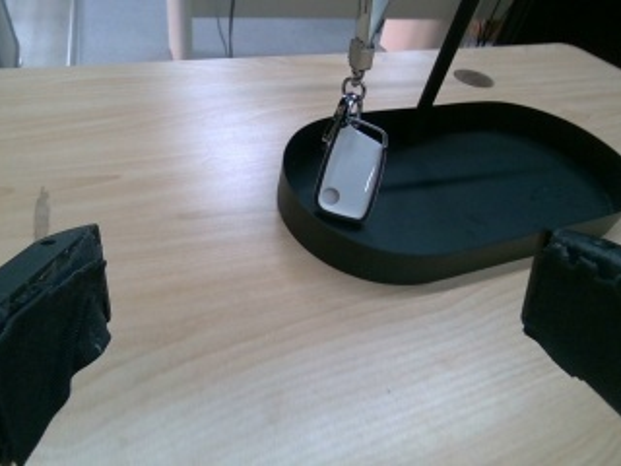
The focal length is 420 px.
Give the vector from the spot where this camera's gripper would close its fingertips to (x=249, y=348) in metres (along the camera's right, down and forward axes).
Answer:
(-0.032, 0.060, 0.111)

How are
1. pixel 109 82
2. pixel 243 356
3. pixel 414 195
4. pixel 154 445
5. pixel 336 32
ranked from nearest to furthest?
pixel 154 445
pixel 243 356
pixel 414 195
pixel 109 82
pixel 336 32

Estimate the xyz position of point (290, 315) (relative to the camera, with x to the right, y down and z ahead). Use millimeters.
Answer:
(-12, 47, 242)

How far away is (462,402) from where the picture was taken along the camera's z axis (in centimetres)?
22.4

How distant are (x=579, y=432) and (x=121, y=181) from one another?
31.5cm

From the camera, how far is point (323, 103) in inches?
16.85

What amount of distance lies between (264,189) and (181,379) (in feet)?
0.519

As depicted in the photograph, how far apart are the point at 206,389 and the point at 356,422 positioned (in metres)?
0.074

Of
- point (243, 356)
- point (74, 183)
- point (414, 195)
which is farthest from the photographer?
point (414, 195)

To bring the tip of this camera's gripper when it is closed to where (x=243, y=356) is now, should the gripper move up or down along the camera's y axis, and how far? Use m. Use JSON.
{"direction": "down", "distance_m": 0.063}

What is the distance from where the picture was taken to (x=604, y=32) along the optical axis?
1358mm

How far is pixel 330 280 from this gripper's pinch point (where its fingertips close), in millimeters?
157

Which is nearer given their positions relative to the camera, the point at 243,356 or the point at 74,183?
the point at 243,356

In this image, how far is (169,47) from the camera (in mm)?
1689

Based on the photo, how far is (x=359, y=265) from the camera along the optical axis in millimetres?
262

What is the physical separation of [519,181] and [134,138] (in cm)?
32.8

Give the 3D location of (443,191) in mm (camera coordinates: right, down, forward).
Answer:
(106, -34, 350)

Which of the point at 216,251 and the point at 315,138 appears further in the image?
the point at 315,138

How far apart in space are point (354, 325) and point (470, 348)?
68mm

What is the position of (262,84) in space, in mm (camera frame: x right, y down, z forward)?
(-51, -155, 438)

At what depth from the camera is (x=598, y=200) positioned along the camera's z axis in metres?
0.379

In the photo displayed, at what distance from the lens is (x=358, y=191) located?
0.296 meters

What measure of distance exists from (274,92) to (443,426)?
0.339m

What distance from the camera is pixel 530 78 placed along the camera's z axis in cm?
56.4

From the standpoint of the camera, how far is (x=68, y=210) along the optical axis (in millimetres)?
267

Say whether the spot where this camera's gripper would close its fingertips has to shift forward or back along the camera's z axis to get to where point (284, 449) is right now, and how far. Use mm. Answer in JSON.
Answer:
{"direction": "forward", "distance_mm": 79}

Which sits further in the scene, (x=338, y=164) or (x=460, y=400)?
(x=338, y=164)
